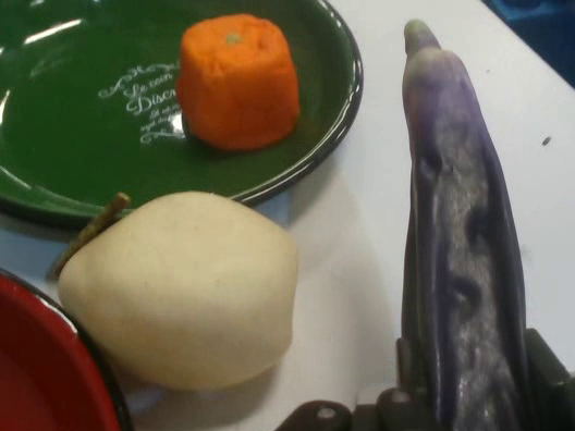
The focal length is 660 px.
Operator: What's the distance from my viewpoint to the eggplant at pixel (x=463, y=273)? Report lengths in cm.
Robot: 17.5 cm
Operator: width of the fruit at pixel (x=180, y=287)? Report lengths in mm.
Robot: 88 mm
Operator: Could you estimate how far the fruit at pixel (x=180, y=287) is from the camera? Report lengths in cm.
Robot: 22.8 cm
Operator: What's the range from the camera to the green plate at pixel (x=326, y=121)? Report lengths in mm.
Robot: 341 mm
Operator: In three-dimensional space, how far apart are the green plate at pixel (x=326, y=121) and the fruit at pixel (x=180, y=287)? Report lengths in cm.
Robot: 14.7 cm
